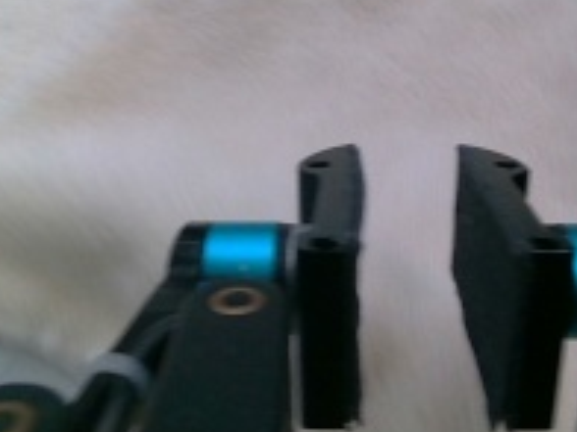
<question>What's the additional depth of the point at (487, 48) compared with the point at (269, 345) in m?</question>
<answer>approx. 0.166 m</answer>
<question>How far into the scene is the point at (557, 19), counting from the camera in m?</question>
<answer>approx. 0.231 m</answer>
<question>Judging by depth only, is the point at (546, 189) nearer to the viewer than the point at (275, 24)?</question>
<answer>yes</answer>
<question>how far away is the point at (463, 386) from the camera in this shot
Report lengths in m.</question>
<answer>approx. 0.169 m</answer>
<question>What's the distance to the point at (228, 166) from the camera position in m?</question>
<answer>approx. 0.209 m</answer>
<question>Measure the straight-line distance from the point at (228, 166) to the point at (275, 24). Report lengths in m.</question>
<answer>approx. 0.063 m</answer>
